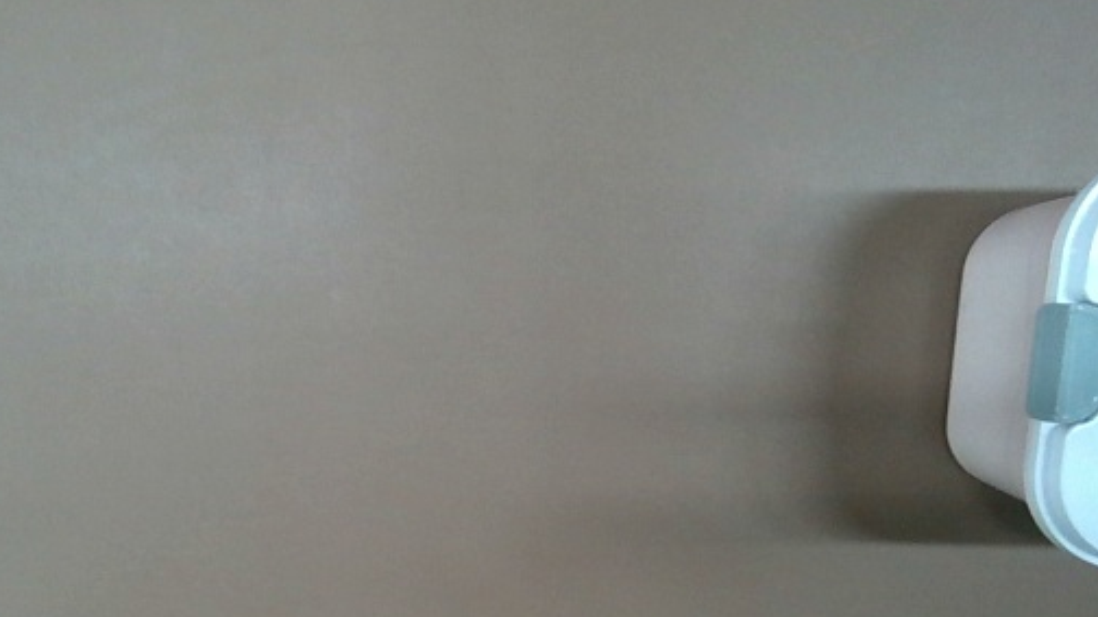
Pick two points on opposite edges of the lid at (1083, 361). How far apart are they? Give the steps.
True span ≈ 20.4 cm
Edges: (1083, 190), (1083, 557)
Span in the image = 557 - 190 = 367 px
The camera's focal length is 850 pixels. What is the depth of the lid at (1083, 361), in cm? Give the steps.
Depth = focal length · true span / span in the image = 850 · 20.4 / 367 = 47.2 cm
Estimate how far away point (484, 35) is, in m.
0.582
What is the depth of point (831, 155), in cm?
59.1
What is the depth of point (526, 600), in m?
0.645
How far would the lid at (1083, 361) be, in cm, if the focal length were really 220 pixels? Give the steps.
Depth = focal length · true span / span in the image = 220 · 20.4 / 367 = 12.2 cm
